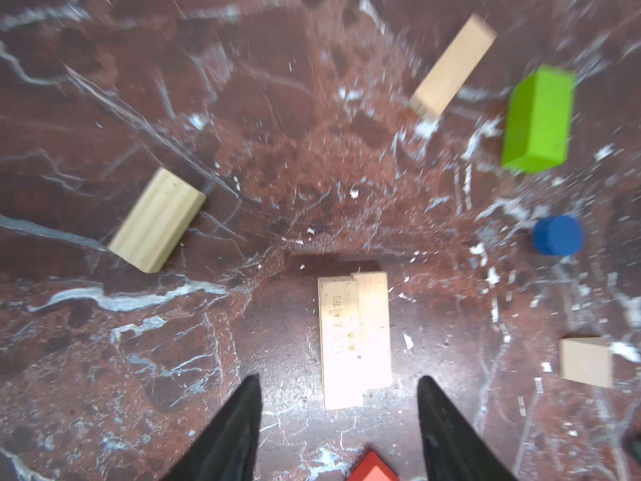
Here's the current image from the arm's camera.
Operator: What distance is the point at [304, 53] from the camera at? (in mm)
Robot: Around 207 millimetres.
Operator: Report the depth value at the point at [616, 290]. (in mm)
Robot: Somewhere near 209 millimetres.
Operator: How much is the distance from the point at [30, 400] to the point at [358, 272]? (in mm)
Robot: Around 236 millimetres.
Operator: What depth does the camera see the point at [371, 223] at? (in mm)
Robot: I'd estimate 205 millimetres.
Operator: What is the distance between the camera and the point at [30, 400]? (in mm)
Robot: Approximately 197 millimetres.
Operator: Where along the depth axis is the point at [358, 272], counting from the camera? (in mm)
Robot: That's 204 millimetres.
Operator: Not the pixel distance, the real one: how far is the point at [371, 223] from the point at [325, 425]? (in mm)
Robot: Roughly 145 millimetres.
